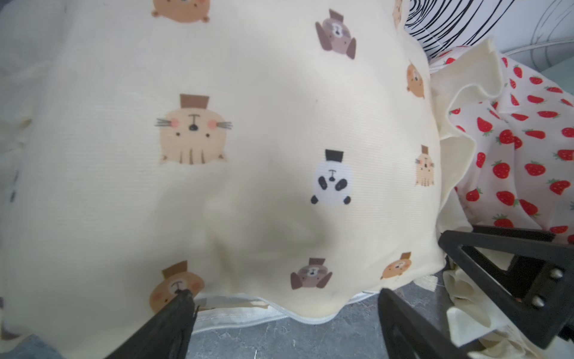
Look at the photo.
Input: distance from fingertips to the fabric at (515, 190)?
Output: 28.4 centimetres.
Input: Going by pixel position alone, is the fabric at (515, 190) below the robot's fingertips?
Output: No.
